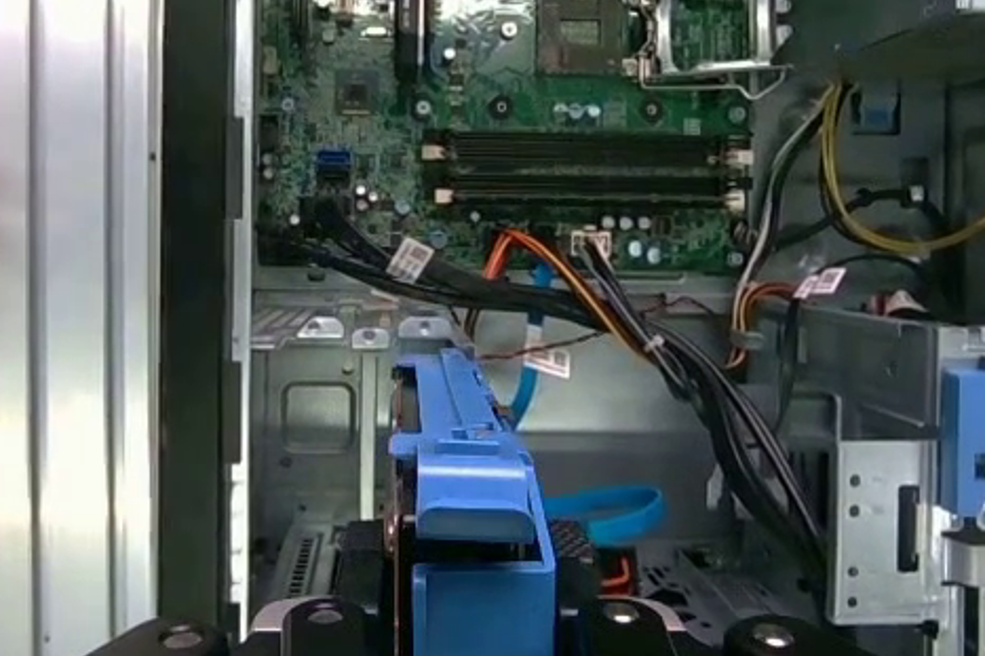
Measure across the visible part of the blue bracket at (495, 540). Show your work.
Actual size ≈ 2.0 cm
Opposite edges: (416, 547), (548, 536)
Apparent size = sqrt((548 - 416)^2 + (547 - 536)^2) = 132 px
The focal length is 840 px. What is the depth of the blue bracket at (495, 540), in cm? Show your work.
Depth = focal length * actual size / apparent size = 840 * 2.0 / 132 = 12.7 cm
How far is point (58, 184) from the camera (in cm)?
42.9
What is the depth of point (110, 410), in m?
0.429
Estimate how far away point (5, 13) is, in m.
0.429
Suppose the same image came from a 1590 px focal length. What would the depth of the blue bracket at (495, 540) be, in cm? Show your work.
Depth = focal length * actual size / apparent size = 1590 * 2.0 / 132 = 24.1 cm
